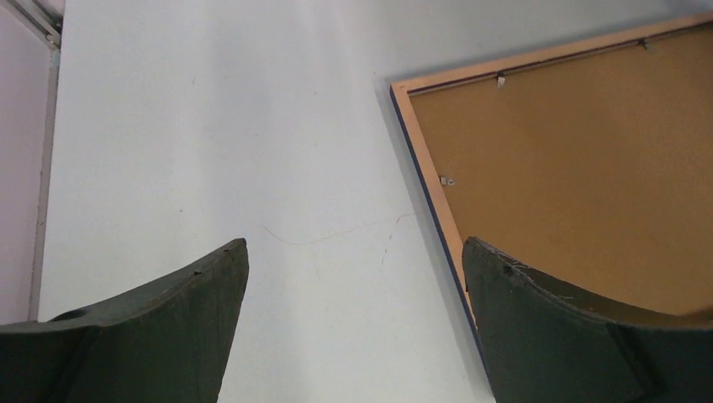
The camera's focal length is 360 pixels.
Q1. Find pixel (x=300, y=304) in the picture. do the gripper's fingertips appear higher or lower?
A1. Higher

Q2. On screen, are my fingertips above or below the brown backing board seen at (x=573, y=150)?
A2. Below

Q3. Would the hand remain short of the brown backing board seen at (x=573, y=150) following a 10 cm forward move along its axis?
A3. Yes

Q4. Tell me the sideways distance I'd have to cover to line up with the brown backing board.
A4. Right: 23.5 cm

